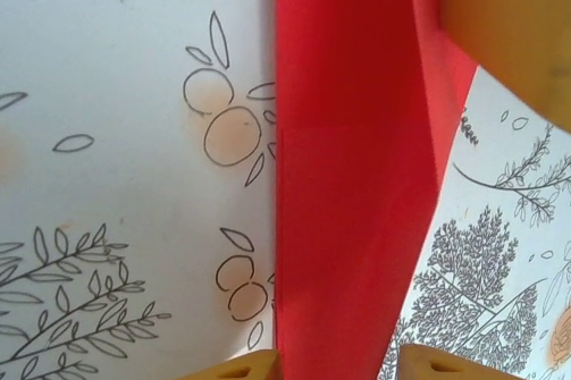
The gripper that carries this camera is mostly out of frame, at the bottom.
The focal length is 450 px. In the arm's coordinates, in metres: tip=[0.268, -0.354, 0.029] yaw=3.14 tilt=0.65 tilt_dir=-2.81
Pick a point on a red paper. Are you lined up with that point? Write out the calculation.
Red paper: at (347, 213)
Spot straight below the gripper: (296, 332)
Gap right in the image ≈ 0.014 m
Gap up in the image ≈ 0.028 m
Image right, in the arm's axes = (cos(yaw), sin(yaw)) = (cos(3.14), sin(3.14)) = (-1.000, 0.002)
Image up, in the arm's axes = (-sin(yaw), cos(yaw)) = (-0.002, -1.000)
Move = gap right × image right + gap up × image up = 0.014 × (-1.000, 0.002) + 0.028 × (-0.002, -1.000) = (-0.014, -0.028) m
New position = tip + move = (0.268, -0.354) + (-0.014, -0.028) = (0.254, -0.382) m
Length of the move = √((-0.014)² + (-0.028)²) = 0.031 m
Lined up (within 0.02 m)? 0.031 ≥ 0.02, so no
